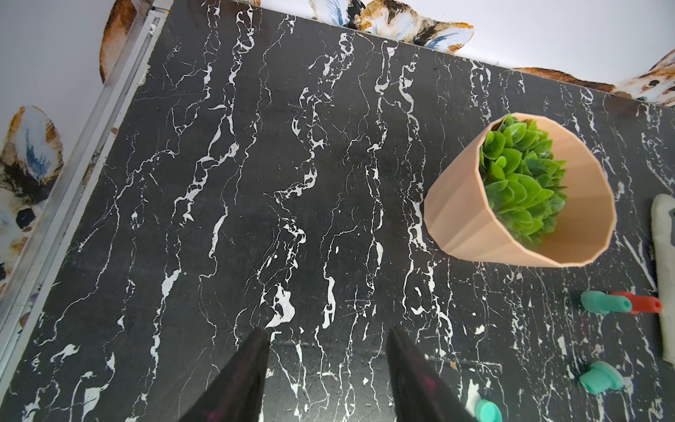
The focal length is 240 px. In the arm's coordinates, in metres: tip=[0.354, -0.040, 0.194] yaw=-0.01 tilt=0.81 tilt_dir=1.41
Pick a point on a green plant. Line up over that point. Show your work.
Green plant: pixel (521, 173)
Going straight down, the gripper lands at: (304, 309)
Error right in the picture ≈ 0.172 m
Error up in the picture ≈ 0.106 m
Picture right, in the arm's axes = (cos(yaw), sin(yaw)) = (cos(-0.01), sin(-0.01)) = (1.000, -0.010)
Picture up, in the arm's axes = (-sin(yaw), cos(yaw)) = (0.010, 1.000)
Move = error right * picture right + error up * picture up = 0.172 * (1.000, -0.010) + 0.106 * (0.010, 1.000) = (0.173, 0.104) m
Target = tip + move = (0.354, -0.040) + (0.173, 0.104) = (0.527, 0.064) m
Length of the move = sqrt(0.173^2 + 0.104^2) = 0.202 m
Lined up before the move (within 0.02 m)? 0.202 >= 0.02, so no
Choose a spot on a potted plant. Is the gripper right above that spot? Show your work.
Potted plant: pixel (479, 232)
Going straight down, the gripper lands at: (304, 309)
Error right in the picture ≈ 0.146 m
Error up in the picture ≈ 0.063 m
Picture right, in the arm's axes = (cos(yaw), sin(yaw)) = (cos(-0.01), sin(-0.01)) = (1.000, -0.010)
Picture up, in the arm's axes = (-sin(yaw), cos(yaw)) = (0.010, 1.000)
Move = error right * picture right + error up * picture up = 0.146 * (1.000, -0.010) + 0.063 * (0.010, 1.000) = (0.147, 0.062) m
Target = tip + move = (0.354, -0.040) + (0.147, 0.062) = (0.501, 0.022) m
Length of the move = sqrt(0.147^2 + 0.062^2) = 0.160 m
Lined up (within 0.02 m)? 0.160 >= 0.02, so no
